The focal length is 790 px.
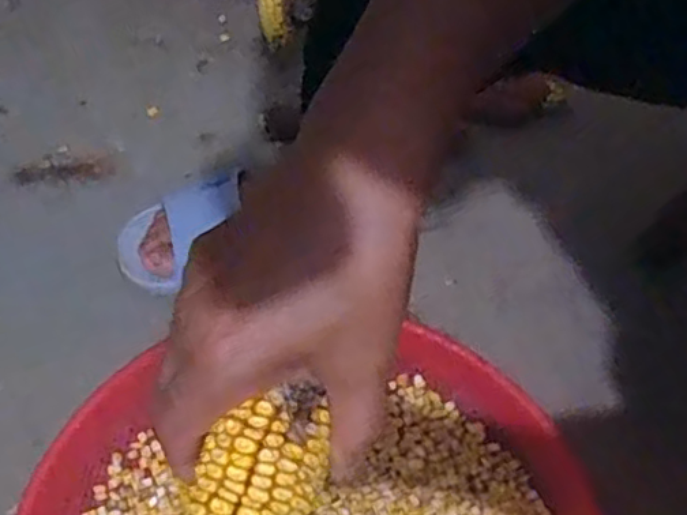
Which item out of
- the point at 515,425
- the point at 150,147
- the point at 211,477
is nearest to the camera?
the point at 211,477

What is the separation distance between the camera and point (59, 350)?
722 mm

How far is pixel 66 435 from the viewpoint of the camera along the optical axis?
0.623 m

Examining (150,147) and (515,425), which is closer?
(515,425)

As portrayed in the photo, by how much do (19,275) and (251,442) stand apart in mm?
539

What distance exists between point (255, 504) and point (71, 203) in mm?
574

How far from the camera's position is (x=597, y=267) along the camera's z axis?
0.784 meters

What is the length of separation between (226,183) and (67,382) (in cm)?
23.7

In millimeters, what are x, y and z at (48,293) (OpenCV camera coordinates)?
(-286, 35, 743)

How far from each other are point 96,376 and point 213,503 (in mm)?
468

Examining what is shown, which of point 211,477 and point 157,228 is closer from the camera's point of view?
point 211,477

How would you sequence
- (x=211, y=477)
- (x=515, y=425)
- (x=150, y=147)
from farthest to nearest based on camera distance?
1. (x=150, y=147)
2. (x=515, y=425)
3. (x=211, y=477)

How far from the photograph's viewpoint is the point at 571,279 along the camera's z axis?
2.574 ft

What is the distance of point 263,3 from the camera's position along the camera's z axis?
0.888 meters

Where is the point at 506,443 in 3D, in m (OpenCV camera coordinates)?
(0.144, 0.166, 0.708)

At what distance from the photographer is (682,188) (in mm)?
757

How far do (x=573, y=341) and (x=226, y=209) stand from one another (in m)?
0.356

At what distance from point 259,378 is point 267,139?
0.603 metres

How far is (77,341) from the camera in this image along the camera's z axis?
0.726 m

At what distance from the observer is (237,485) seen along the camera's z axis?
284 millimetres

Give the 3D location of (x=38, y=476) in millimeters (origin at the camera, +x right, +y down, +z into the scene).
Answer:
(-242, 174, 606)

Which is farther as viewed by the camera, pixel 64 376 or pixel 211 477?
pixel 64 376

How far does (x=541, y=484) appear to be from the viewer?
27.27 inches
